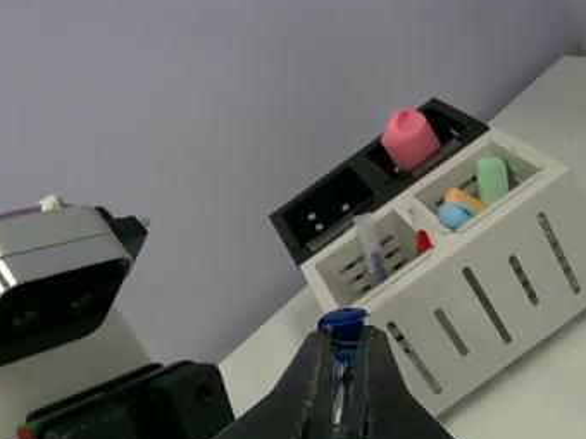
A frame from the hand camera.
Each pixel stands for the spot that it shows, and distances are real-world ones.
* **the point at (526, 78)–the point at (430, 4) distance:** 0.170 m
* **the point at (121, 38)–the point at (585, 302) distance:** 0.460 m
* **the point at (467, 389)–the point at (249, 131) distance:** 0.359 m
